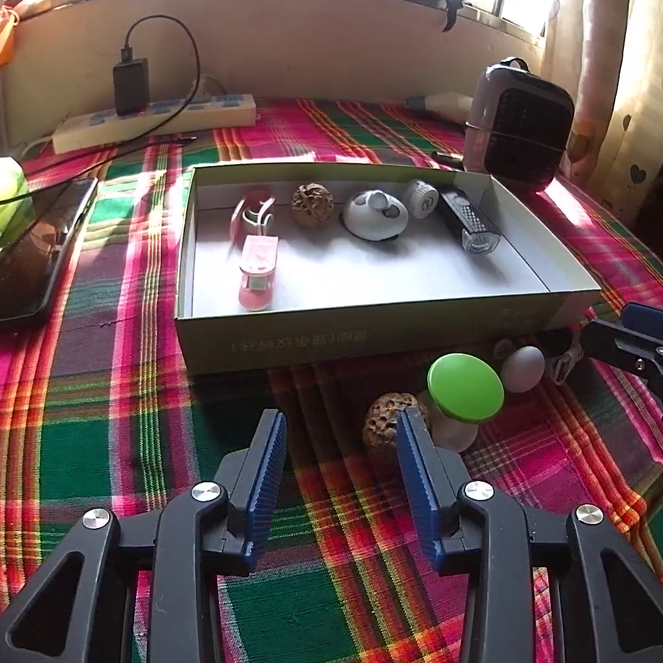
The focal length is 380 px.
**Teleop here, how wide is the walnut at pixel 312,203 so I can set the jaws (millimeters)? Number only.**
27

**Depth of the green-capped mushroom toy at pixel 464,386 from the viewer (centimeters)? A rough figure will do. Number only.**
14

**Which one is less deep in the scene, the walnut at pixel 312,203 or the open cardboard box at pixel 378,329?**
open cardboard box

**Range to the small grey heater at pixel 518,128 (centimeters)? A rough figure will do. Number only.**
31

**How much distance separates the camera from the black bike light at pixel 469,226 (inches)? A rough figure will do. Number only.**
10

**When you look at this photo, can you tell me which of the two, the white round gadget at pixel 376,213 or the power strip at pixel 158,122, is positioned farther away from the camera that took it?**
power strip

